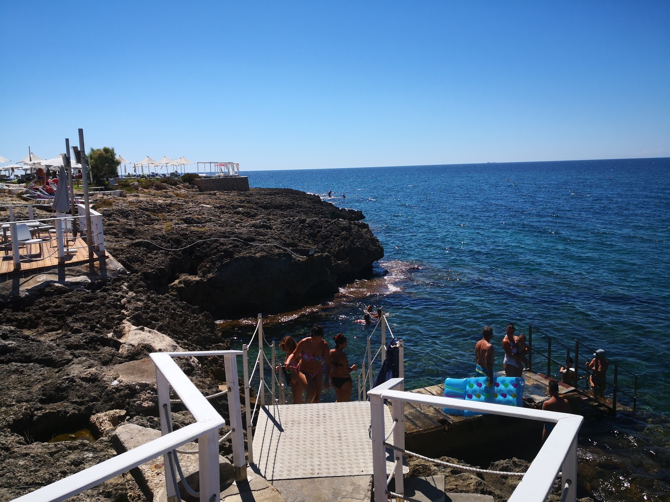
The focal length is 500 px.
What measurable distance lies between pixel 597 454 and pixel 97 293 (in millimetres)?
10640

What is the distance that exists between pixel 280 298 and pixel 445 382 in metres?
10.8

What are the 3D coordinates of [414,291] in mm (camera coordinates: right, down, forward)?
(3721, 1895, 23547)

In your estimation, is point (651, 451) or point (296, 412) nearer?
point (296, 412)

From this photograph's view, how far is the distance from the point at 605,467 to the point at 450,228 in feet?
128

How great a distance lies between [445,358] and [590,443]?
574cm

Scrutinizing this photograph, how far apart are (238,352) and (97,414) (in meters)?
2.72

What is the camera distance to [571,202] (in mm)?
70625

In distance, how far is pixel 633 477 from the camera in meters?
8.91

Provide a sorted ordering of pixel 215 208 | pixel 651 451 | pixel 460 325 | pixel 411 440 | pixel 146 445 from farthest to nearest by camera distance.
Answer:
pixel 215 208, pixel 460 325, pixel 651 451, pixel 411 440, pixel 146 445

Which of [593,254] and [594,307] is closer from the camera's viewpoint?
[594,307]

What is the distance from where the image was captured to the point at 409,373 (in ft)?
47.4

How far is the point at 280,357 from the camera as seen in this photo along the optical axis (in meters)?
15.3

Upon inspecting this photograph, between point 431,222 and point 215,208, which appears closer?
point 215,208

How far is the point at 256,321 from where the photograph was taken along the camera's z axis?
18125mm

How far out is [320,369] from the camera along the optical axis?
322 inches

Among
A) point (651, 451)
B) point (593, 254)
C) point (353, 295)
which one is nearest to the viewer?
point (651, 451)

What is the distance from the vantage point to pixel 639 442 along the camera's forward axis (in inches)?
400

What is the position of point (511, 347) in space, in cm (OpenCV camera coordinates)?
(373, 205, 1061)

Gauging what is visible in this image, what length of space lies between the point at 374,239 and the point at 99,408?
23.5 m

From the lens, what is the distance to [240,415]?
3.90 m

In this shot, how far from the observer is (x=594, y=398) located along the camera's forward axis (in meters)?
11.5

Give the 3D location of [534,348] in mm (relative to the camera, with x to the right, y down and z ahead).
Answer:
(6413, 3143, 16141)
